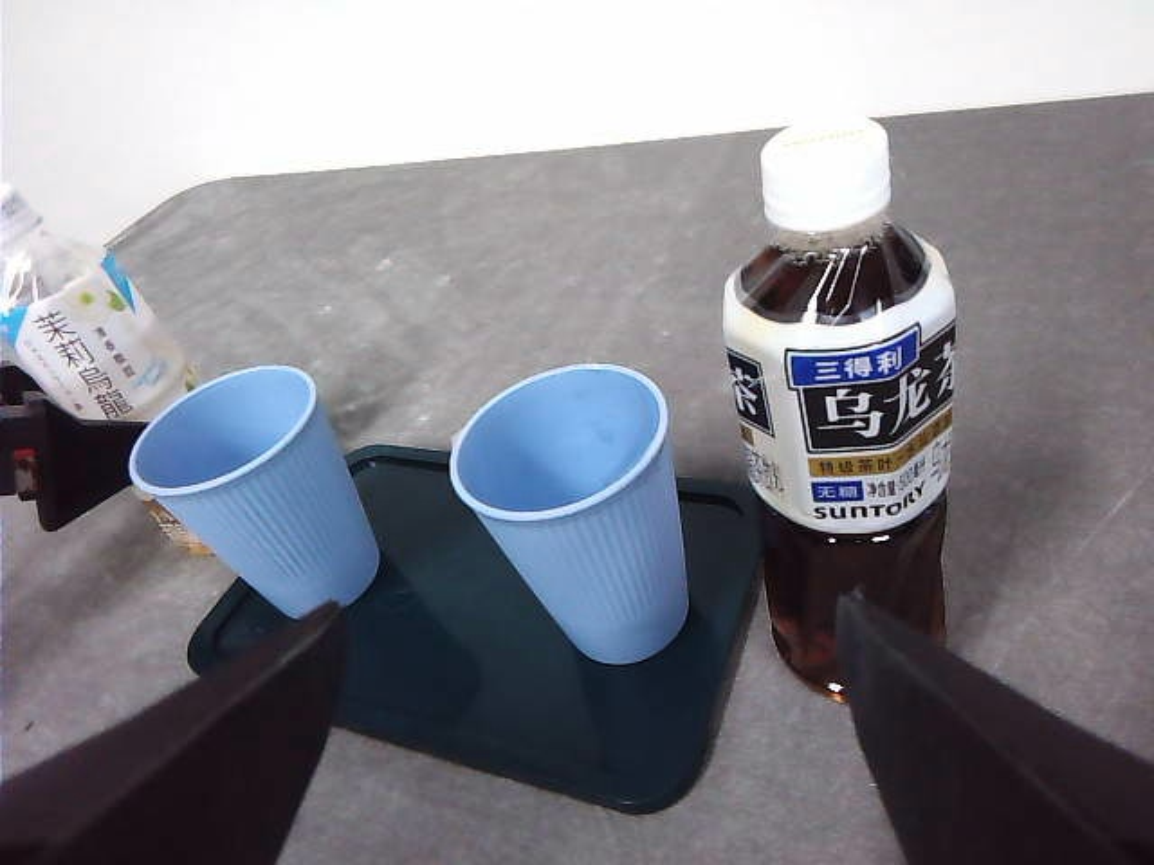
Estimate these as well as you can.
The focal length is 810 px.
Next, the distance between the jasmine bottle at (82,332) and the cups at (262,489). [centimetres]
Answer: roughly 11.3cm
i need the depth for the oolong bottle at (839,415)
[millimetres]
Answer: roughly 218mm
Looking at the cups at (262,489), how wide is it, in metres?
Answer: roughly 0.072m
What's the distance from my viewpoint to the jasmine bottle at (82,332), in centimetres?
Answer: roughly 35.4cm
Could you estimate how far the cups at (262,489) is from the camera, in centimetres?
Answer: roughly 32.9cm
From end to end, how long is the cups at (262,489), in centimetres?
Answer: roughly 11.9cm
